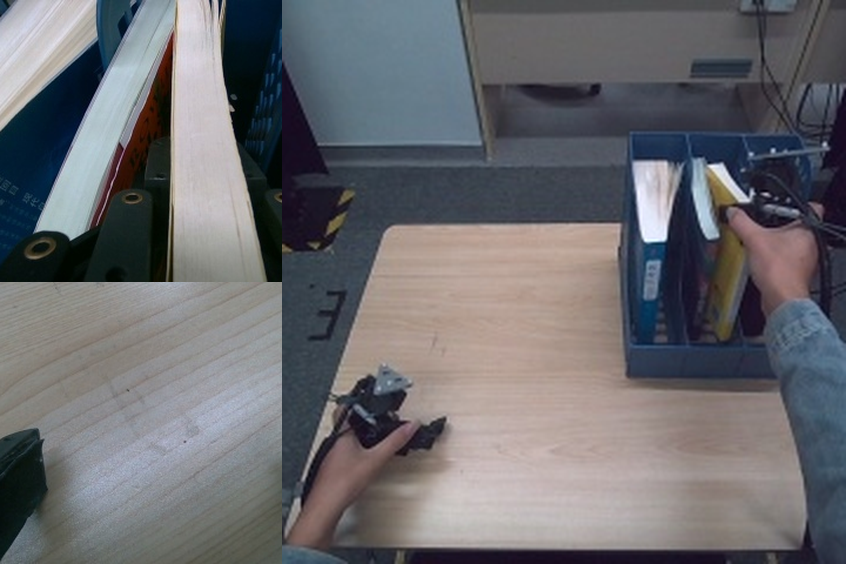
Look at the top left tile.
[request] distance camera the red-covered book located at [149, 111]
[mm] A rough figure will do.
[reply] 99 millimetres
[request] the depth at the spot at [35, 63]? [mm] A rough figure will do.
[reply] 132 millimetres
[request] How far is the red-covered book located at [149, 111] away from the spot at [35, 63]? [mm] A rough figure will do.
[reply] 70 millimetres
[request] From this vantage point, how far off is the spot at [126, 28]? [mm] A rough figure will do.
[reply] 135 millimetres
